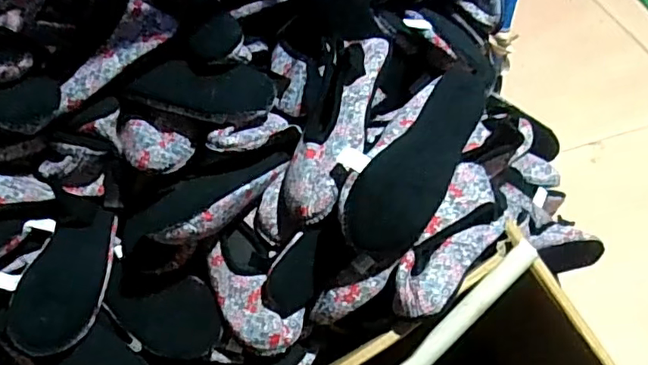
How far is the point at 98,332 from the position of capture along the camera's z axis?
65.1 cm

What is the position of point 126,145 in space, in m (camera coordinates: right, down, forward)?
(-0.254, -0.048, 0.722)

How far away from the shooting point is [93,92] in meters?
0.69

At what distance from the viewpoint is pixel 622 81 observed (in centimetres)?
123.7

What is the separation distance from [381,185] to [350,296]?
12.8 cm

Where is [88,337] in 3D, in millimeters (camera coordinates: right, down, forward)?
(-270, 178, 645)

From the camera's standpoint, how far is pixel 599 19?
4.628ft

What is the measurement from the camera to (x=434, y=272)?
1.914 feet

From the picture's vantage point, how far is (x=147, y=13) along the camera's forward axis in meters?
0.71

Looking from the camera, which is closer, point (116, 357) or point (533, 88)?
point (116, 357)

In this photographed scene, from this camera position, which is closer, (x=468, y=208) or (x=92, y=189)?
(x=468, y=208)

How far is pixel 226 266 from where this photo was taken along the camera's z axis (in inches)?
26.00

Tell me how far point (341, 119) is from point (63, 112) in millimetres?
335

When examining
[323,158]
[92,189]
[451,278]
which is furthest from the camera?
[92,189]

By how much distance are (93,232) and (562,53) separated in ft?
3.57

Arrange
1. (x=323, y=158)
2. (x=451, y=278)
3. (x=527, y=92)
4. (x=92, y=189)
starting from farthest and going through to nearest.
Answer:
(x=527, y=92), (x=92, y=189), (x=323, y=158), (x=451, y=278)

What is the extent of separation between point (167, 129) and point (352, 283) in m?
0.31

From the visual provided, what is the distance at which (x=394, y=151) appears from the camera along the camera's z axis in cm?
60.9

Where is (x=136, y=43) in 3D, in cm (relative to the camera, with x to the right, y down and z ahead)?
(-23.5, -17.5, 70.6)

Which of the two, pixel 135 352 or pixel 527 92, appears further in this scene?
pixel 527 92

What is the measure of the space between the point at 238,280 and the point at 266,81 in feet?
0.80

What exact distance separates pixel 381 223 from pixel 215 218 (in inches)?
7.23

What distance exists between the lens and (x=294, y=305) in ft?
2.09
